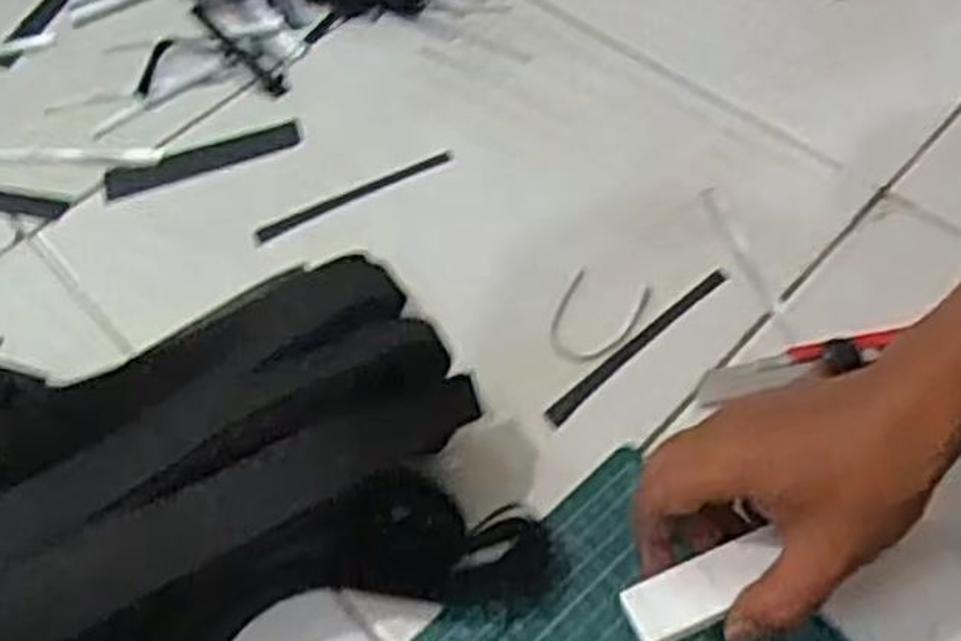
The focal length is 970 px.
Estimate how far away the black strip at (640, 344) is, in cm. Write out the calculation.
Endpoints: (547, 423), (721, 270)
Actual size: about 13.3 cm
Size in the image = sqrt((721 - 547)^2 + (423 - 270)^2) = 232 px
Depth = focal length * actual size / size in the image = 970 * 13.3 / 232 = 55.6 cm
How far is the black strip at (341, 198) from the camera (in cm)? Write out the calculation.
Endpoints: (253, 239), (449, 152)
Actual size: about 14.6 cm
Size in the image = sqrt((449 - 253)^2 + (239 - 152)^2) = 214 px
Depth = focal length * actual size / size in the image = 970 * 14.6 / 214 = 66.2 cm
